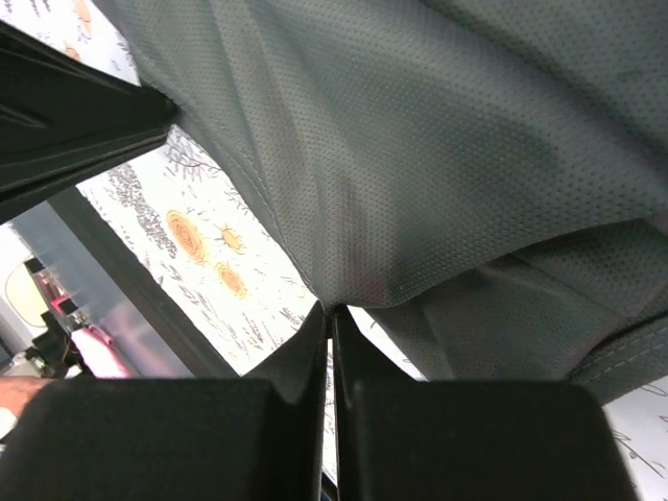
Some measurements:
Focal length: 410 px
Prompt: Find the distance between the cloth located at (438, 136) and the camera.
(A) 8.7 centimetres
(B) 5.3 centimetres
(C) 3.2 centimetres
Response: (A)

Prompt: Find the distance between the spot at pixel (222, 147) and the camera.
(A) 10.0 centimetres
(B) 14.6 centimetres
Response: (B)

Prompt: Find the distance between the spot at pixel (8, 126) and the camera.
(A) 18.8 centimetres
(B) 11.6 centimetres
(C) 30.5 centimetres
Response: (B)

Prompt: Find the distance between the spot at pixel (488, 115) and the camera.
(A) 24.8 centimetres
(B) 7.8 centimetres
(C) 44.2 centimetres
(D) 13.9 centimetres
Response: (B)

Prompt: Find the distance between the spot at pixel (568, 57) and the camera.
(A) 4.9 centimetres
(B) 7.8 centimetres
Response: (B)

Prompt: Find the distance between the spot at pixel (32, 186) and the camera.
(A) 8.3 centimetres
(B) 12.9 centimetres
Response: (B)

